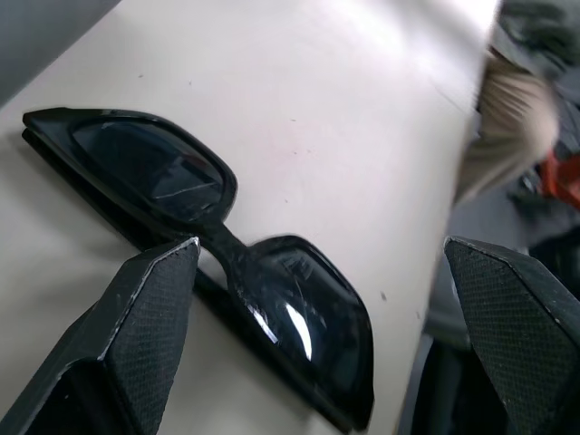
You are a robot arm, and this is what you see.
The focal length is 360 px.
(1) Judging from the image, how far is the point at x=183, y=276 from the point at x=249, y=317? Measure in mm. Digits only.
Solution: 31
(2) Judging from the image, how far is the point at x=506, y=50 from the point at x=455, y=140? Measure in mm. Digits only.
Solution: 821
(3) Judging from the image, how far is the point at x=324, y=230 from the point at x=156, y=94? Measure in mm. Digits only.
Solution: 95
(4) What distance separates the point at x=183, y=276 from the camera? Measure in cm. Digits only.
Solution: 9.1
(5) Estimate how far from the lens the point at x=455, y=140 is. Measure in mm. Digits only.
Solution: 244
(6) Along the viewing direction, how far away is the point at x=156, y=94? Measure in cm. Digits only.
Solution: 15.5
